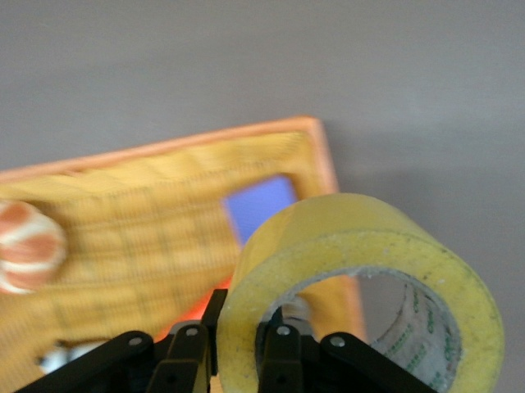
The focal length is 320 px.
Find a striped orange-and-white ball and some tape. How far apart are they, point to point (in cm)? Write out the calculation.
Striped orange-and-white ball: at (29, 256), depth ≈ 31.5 cm
Tape: at (361, 270), depth ≈ 11.2 cm
Difference across the image ≈ 27.2 cm
Depth difference = 31.5 − 11.2 = 20.3 cm
Straight-line distance = √(difference across the image² + depth difference²) = √(27.2² + 20.3²) = 33.9 cm
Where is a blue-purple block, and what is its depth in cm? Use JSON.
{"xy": [261, 206], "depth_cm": 29.6}
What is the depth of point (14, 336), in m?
0.358
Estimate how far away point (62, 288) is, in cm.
36.6
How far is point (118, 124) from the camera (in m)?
0.346
